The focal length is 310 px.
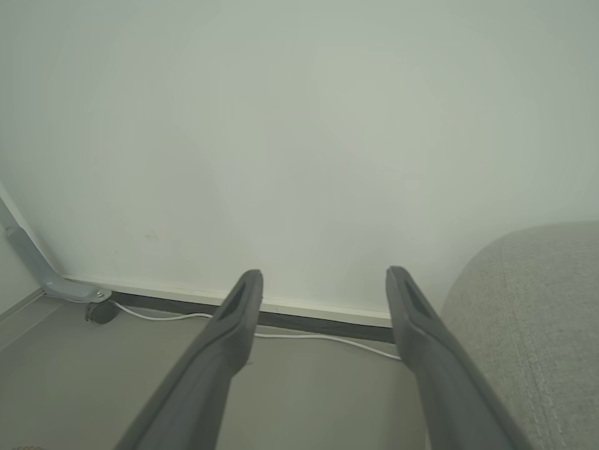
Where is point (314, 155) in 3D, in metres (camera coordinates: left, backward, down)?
(-0.021, -0.450, -0.099)

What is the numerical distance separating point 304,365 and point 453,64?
1.704 feet

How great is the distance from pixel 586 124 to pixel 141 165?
0.647m

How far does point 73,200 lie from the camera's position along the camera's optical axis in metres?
0.678

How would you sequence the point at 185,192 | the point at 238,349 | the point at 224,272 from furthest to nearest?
the point at 224,272 → the point at 185,192 → the point at 238,349

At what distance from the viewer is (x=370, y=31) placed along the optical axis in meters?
0.355

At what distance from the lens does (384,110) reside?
15.32 inches

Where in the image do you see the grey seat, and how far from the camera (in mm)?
(595, 325), 146 mm

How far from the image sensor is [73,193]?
667 mm

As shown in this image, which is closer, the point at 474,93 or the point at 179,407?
the point at 179,407

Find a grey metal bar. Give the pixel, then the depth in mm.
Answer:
(27, 249), 766 mm

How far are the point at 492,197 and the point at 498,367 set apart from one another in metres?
0.291

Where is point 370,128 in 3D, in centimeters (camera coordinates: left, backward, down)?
(-9.3, -40.5, -12.5)

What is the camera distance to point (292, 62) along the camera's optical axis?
39.9 cm

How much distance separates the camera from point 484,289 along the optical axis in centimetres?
22.9

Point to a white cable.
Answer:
(311, 336)

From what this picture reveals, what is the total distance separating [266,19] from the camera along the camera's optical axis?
0.386 m

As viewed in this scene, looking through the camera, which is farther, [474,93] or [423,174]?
[423,174]

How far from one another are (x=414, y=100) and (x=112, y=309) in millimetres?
811

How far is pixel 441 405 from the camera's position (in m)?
0.059
